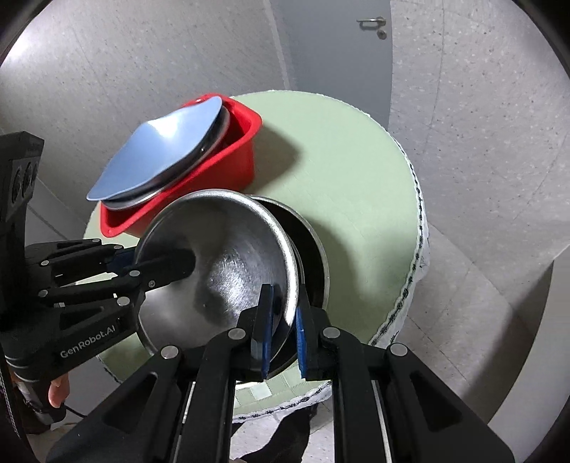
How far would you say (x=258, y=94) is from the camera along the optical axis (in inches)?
16.04

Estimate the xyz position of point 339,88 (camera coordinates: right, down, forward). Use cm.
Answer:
(36.0, -93.1, 112.9)

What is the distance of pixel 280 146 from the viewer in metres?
0.295

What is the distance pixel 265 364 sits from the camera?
0.220ft

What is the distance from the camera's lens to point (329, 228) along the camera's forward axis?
213 mm

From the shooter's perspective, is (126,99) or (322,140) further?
(126,99)

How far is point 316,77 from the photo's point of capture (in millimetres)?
1202

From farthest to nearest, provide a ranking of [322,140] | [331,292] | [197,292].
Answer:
[322,140]
[331,292]
[197,292]

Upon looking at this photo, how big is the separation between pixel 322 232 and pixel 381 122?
1177 millimetres

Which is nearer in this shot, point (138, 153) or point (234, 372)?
point (234, 372)

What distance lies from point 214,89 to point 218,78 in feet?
0.280

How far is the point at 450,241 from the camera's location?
1039 millimetres

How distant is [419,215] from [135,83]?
146.1 cm

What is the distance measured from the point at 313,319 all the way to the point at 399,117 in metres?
1.181

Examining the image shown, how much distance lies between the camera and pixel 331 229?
0.696 feet

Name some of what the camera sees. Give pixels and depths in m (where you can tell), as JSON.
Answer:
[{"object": "red basin", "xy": [238, 156], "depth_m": 0.211}, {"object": "tilted blue plate", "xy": [167, 150], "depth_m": 0.275}, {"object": "lace-edged cloth", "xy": [409, 285]}, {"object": "steel bowl", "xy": [221, 256]}]

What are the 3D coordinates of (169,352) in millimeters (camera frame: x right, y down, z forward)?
(-40, 41, 62)

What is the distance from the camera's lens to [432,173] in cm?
92.7
